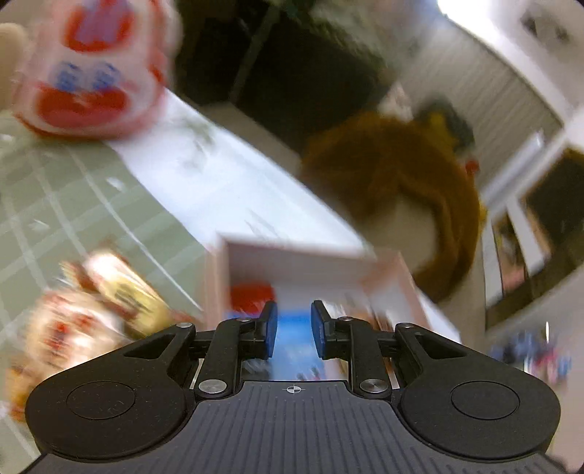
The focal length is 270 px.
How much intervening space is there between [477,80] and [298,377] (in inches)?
185.06

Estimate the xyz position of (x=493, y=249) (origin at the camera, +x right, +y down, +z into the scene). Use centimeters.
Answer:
(244.4, 13.9, 265.6)

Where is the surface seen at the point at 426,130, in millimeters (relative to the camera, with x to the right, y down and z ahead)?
(941, -753, 1648)

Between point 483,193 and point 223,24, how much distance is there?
433.3cm

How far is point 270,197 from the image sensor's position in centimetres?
34.1

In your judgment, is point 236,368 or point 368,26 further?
point 368,26

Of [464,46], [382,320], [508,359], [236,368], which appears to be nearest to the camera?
[236,368]

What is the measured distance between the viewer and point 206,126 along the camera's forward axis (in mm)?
369

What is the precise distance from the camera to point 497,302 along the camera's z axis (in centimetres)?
195.3

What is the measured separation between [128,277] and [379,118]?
631mm

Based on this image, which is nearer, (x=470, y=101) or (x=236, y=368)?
(x=236, y=368)

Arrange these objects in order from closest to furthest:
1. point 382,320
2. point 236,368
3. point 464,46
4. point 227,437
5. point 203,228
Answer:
1. point 227,437
2. point 236,368
3. point 382,320
4. point 203,228
5. point 464,46

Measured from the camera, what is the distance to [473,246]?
0.553m

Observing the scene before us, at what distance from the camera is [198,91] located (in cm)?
194.1

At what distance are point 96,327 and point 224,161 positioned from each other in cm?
26.2

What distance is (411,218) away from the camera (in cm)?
60.6

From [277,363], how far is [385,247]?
541 mm

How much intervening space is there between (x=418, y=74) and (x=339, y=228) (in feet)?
14.633

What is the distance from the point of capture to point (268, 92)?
6.437 feet

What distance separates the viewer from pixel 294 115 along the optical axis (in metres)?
1.940

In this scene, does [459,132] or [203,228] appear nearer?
[203,228]

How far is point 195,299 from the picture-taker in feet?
0.724

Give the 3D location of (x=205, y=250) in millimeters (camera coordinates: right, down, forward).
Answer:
(-84, 13, 255)
